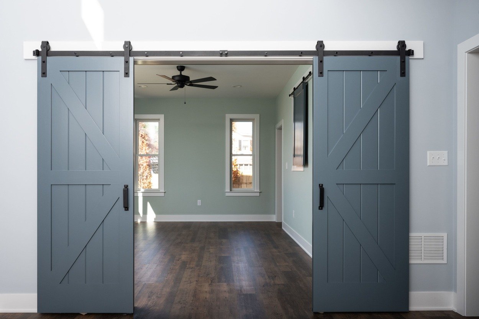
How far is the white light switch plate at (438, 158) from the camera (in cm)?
274.8
